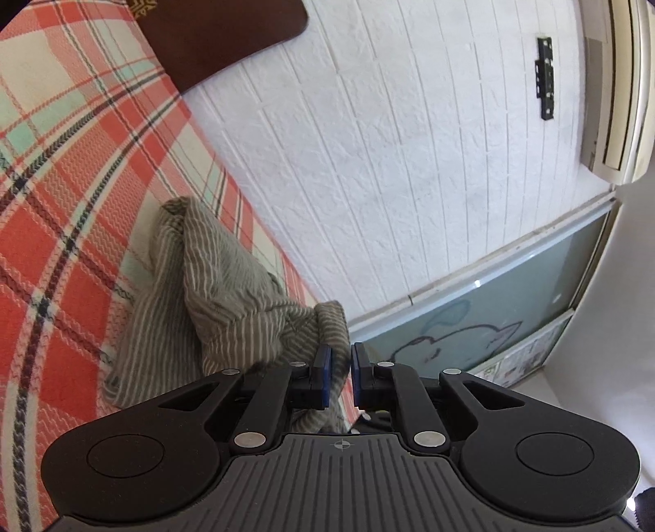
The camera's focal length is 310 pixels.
Tell me how far into the scene the surface at (479, 108) sits, measured from the camera. Tell me briefly.
The surface at (479, 108) sits about 574 millimetres away.
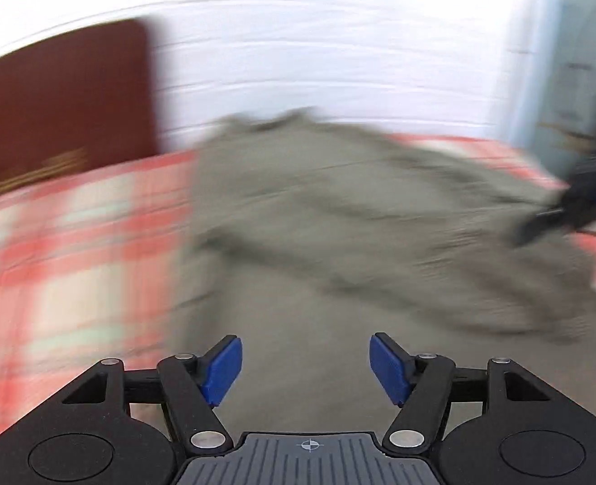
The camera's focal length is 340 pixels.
Tell me how far into the scene the surface at (513, 390) sits, measured from the camera. Tell me briefly.
The surface at (513, 390) sits about 72 millimetres away.
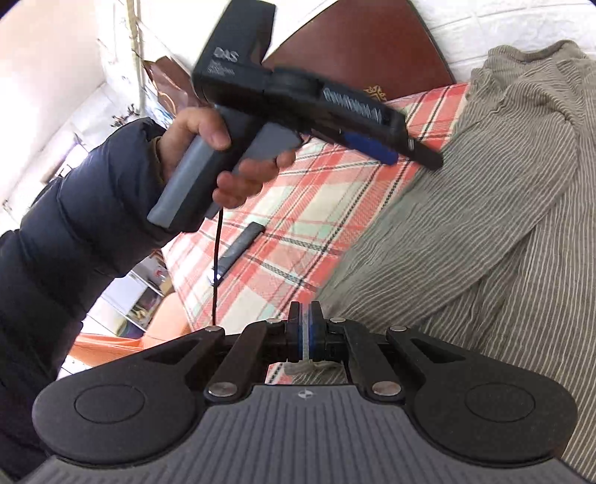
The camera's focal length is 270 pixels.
Tell me how far into the scene the surface at (180, 107) sits, measured from the camera. Tell me briefly.
The surface at (180, 107) sits about 990 millimetres away.
